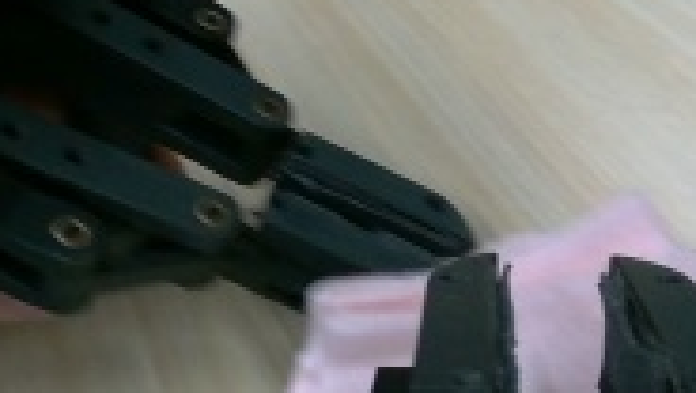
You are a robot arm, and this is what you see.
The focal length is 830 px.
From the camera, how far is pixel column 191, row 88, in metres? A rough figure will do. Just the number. 0.16
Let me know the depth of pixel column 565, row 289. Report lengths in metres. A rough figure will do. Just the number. 0.16
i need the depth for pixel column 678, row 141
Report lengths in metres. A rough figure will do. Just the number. 0.17
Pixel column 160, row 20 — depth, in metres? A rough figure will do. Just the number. 0.17
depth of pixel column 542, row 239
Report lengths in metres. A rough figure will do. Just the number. 0.17
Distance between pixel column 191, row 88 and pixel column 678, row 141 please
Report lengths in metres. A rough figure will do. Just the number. 0.10
